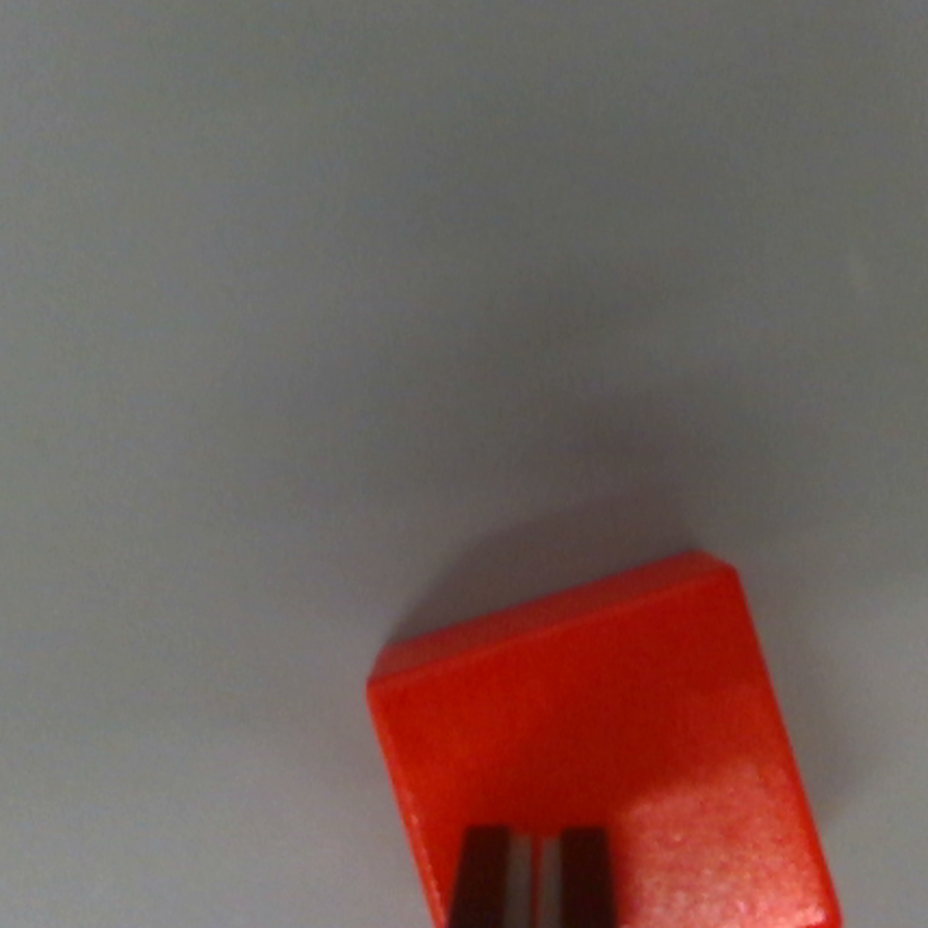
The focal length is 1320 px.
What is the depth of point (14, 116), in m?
0.161
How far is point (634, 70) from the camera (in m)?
0.166
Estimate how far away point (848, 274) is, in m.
0.170
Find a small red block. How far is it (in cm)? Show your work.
Location: (610, 701)
Opposite edges: (412, 847), (783, 733)
Size in the image = sqrt((783 - 412)**2 + (847 - 733)**2) = 388 px
Physical size ~ 4.3 cm
Distance = focal length * physical size / size in the image = 1320 * 4.3 / 388 = 14.6 cm
